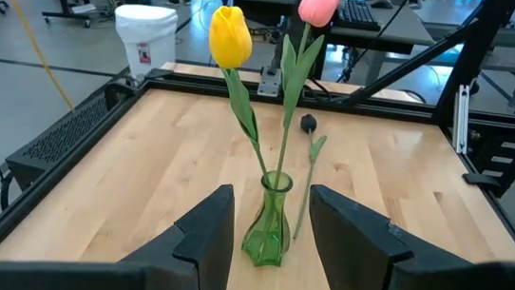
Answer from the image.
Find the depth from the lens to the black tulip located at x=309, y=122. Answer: Approximately 0.675m
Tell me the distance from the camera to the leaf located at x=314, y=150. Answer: Approximately 0.607m
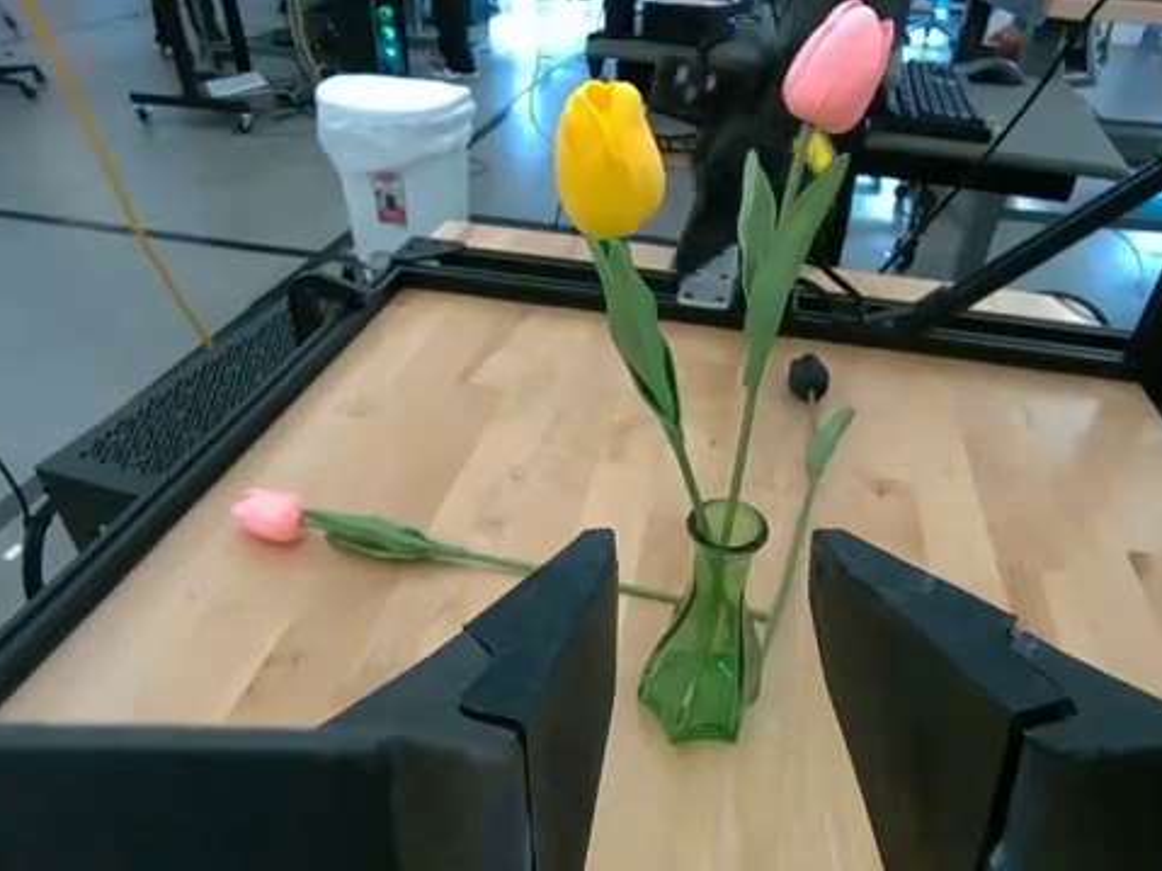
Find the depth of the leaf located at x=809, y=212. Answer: Approximately 0.304m
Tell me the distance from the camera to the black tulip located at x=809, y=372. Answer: Approximately 0.677m
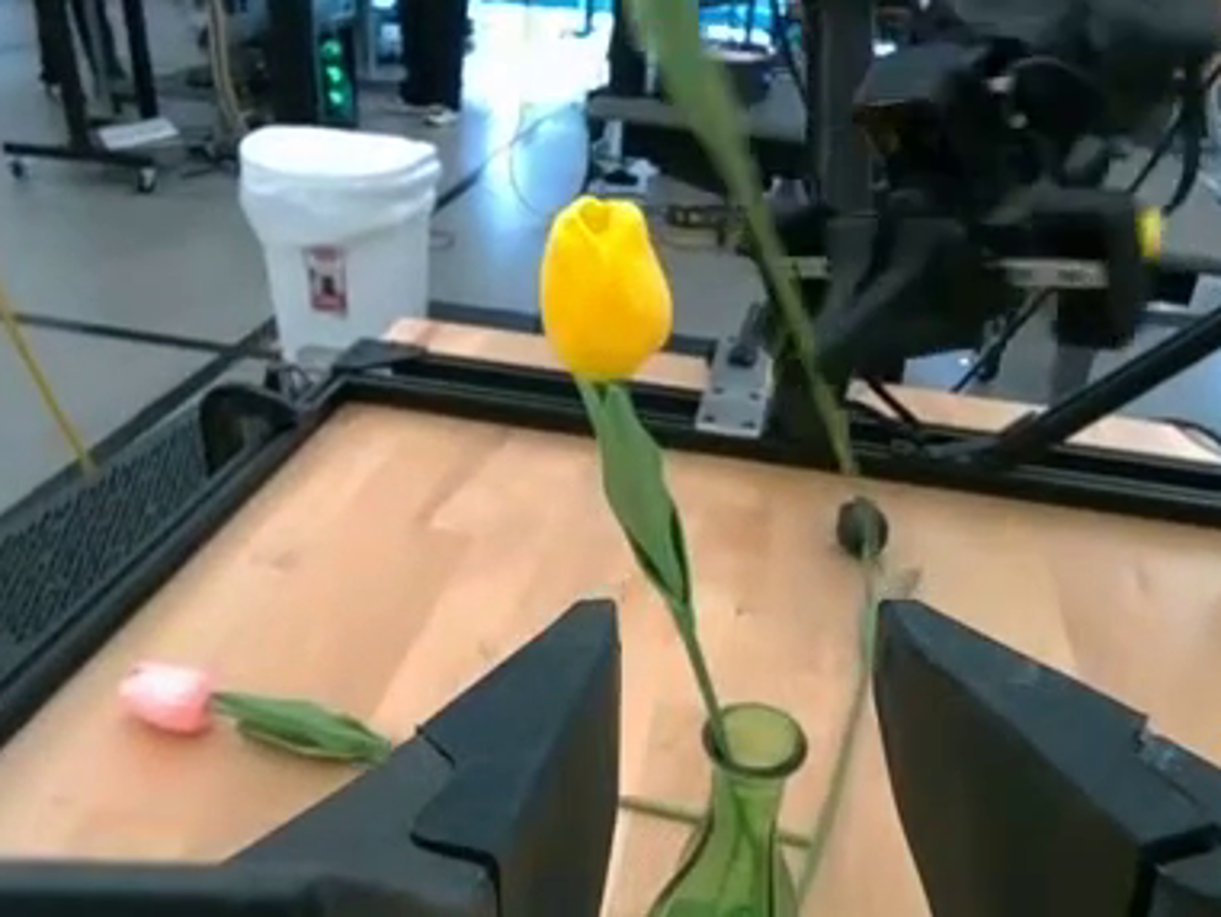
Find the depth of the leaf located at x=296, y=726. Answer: Approximately 0.497m
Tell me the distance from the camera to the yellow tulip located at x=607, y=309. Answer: Approximately 0.246m
